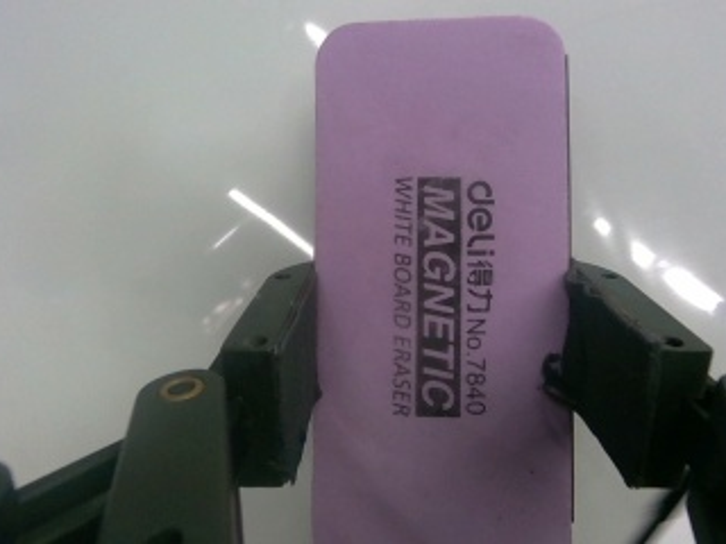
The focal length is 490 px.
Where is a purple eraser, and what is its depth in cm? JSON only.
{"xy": [441, 431], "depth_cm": 9.7}
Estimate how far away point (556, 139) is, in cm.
9.7
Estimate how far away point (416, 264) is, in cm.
9.8
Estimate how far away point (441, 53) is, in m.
0.10
